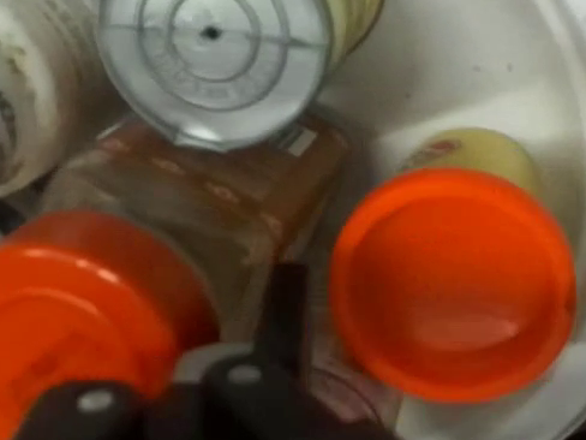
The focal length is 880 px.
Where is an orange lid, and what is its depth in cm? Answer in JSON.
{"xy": [449, 263], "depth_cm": 16.9}
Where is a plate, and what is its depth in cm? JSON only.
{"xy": [519, 47], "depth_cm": 20.8}
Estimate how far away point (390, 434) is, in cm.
10.0
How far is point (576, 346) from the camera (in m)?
0.219
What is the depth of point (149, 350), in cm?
12.9
